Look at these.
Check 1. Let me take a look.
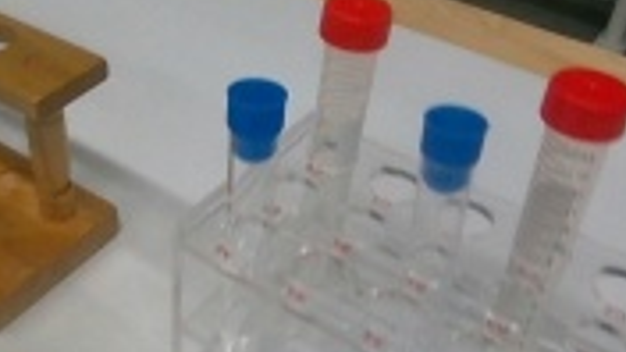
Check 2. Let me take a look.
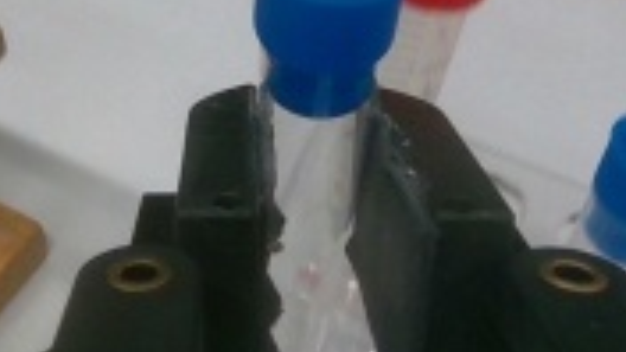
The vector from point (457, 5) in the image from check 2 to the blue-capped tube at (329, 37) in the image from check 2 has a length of 2.8 in.
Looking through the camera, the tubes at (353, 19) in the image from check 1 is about 8.8 in away.
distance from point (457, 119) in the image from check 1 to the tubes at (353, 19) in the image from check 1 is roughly 1.7 in
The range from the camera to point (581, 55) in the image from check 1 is 20.4 in.
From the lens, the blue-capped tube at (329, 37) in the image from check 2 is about 2.6 in away.
